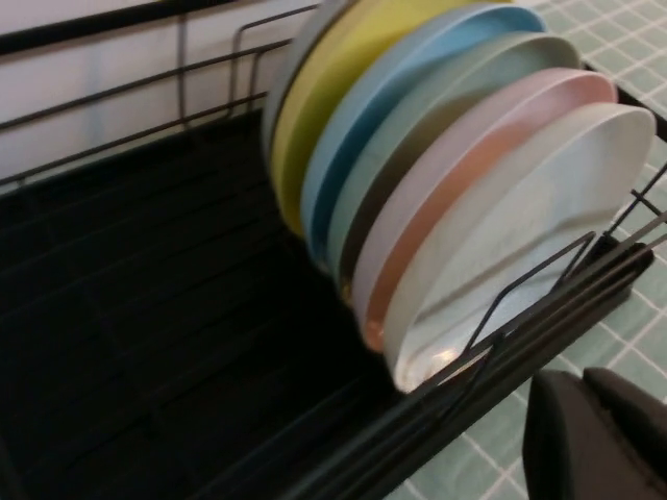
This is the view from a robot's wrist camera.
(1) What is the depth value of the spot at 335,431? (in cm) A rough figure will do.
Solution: Approximately 38 cm.
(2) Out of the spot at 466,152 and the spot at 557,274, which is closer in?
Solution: The spot at 466,152.
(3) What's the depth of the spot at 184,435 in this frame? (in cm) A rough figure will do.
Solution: Approximately 36 cm.
